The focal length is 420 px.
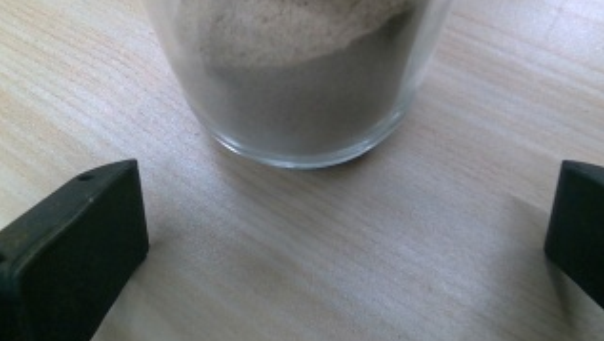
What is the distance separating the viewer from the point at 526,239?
0.083 m

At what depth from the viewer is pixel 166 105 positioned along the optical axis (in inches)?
3.86

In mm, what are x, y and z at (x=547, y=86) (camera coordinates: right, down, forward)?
(59, -20, 96)

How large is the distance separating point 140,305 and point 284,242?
0.030 m

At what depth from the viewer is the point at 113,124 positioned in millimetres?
96

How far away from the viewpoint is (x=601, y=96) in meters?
0.095

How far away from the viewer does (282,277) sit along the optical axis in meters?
0.081

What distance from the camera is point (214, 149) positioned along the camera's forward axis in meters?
0.093

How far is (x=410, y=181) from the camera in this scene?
8.8 cm

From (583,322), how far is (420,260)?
31 mm

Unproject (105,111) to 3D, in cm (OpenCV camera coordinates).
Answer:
(-4.7, -1.4, 9.8)

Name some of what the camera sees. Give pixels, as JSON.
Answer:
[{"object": "jar", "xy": [305, 35]}]

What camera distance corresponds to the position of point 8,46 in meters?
0.107

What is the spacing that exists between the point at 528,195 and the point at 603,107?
1.20 inches

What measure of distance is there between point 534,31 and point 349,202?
0.068 m

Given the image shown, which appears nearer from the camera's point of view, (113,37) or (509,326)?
(509,326)

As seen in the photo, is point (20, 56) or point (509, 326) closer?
point (509, 326)
